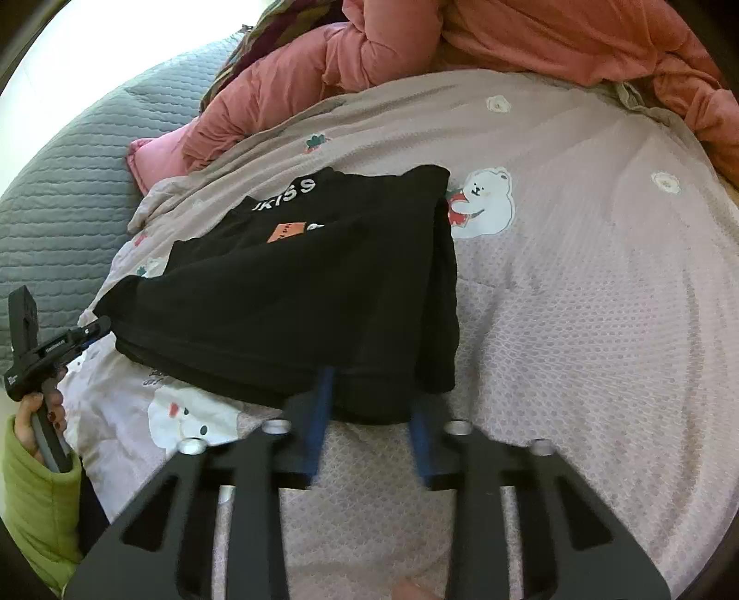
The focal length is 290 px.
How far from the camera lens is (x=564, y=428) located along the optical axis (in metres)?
0.096

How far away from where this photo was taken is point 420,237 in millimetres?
163

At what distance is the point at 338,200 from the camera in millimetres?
269

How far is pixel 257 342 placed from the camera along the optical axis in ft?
0.524

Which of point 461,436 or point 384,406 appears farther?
point 384,406

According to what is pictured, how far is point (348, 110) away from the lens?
1.338 feet

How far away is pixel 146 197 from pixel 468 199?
0.858m

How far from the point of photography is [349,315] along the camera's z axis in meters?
0.151

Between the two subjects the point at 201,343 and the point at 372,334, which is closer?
the point at 372,334

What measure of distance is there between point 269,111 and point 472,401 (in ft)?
1.960

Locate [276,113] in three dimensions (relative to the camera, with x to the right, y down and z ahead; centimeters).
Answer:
(-18.2, -38.0, 45.5)

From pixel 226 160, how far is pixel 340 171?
0.394 metres

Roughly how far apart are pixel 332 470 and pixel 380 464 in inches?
1.01

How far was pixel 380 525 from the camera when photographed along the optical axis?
0.334ft

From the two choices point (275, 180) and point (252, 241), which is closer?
point (252, 241)

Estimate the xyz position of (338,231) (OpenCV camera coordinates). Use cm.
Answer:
(-1.8, -4.7, 17.8)

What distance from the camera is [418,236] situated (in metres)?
0.164

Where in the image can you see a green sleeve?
[37, 499]
